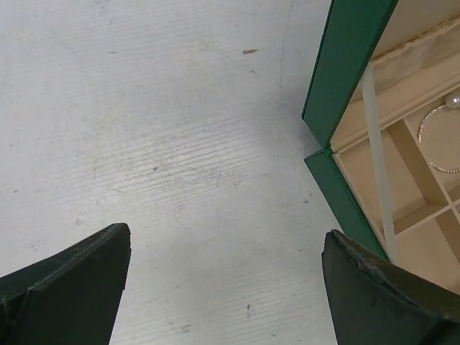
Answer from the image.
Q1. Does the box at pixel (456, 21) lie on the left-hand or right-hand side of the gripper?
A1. Right

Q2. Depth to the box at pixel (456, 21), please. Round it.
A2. Around 0.20 m

